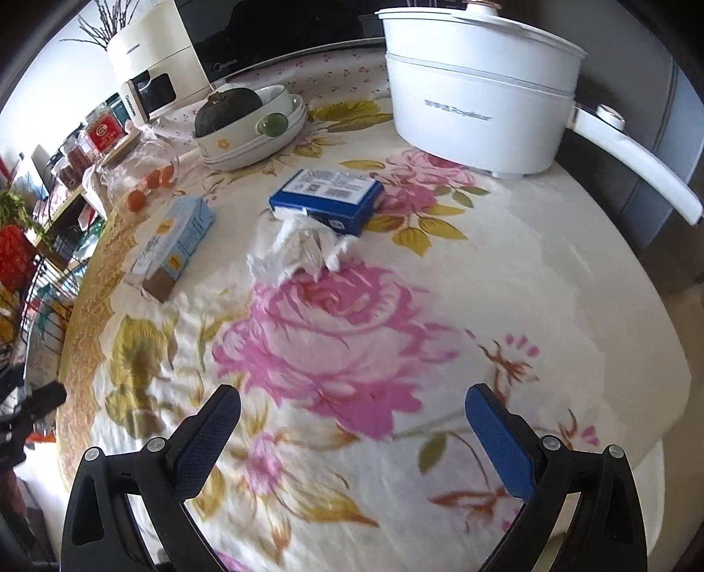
When the spot at pixel (x=235, y=357) and the spot at pixel (x=547, y=402) are compared by camera distance, the farther is the spot at pixel (x=235, y=357).
The crumpled tissue at (x=299, y=251) has a depth from the camera of 7.5 inches.
Looking at the spot at pixel (x=197, y=349) and the spot at pixel (x=236, y=480), the camera sits closer to the spot at pixel (x=236, y=480).
The depth of the spot at pixel (x=289, y=485) is 5.4 inches.
From the lens, the spot at pixel (x=430, y=350) is about 6.5 inches away.
